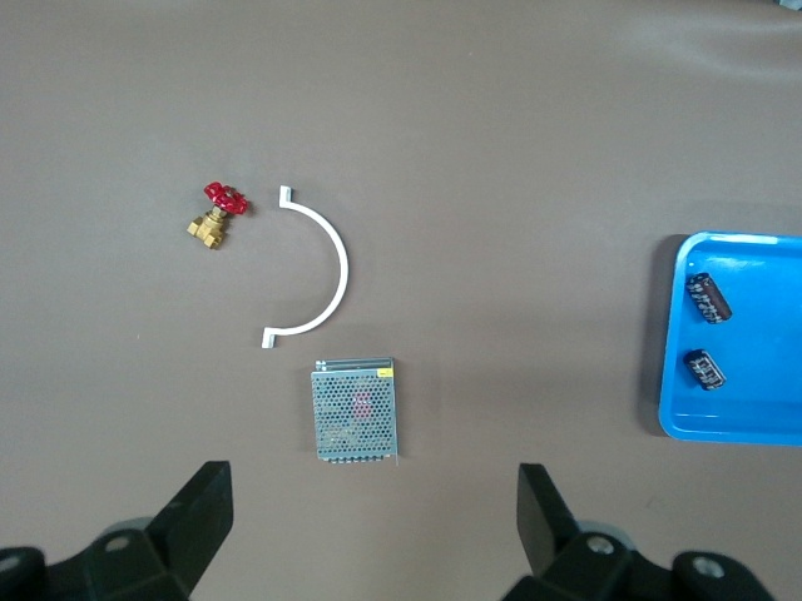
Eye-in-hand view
Which horizontal direction does the electrolytic capacitor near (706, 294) take toward the white curved bracket in this image, right or left?
left
As seen in the frame, should the white curved bracket be carried up or down to reach the electrolytic capacitor?
down
Hey, can you tell me if the perforated metal power supply is wider than 0.078 m? (Y/N)
Y
To bring the white curved bracket over to the perforated metal power supply, does the robot need to move it down or up in the image?
down
Can you tell me if the perforated metal power supply is right or left of the electrolytic capacitor in this shot?
left
